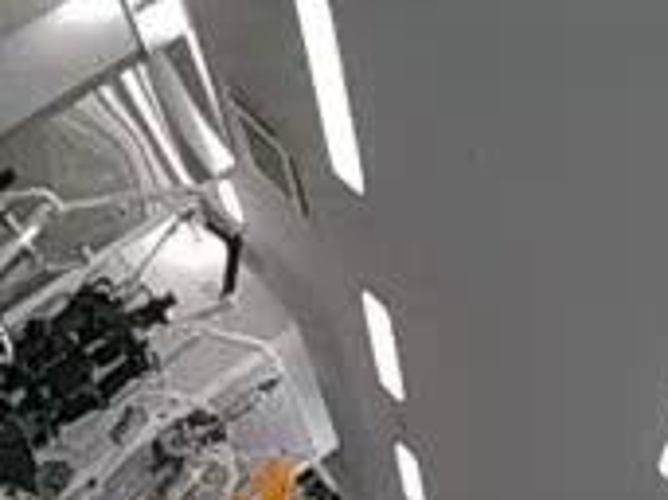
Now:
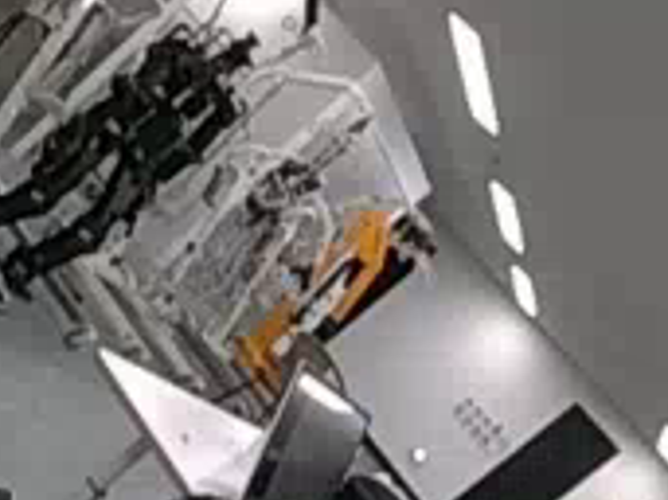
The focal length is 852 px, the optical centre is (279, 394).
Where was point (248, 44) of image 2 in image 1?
[165, 303]
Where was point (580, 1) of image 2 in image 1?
[477, 297]
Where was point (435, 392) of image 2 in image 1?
out of view
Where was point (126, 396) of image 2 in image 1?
out of view
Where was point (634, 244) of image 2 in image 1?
out of view
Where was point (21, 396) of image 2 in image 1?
out of view
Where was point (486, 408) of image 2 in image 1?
out of view
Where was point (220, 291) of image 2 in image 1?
out of view
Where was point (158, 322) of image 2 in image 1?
out of view
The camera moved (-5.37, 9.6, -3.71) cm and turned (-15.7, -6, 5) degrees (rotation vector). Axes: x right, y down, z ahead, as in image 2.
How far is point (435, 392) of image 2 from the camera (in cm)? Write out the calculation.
In image 1: out of view, so can't triangulate
Depth: about 841.4 cm
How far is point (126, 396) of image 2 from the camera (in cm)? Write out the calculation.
In image 1: out of view, so can't triangulate
Depth: about 118.0 cm
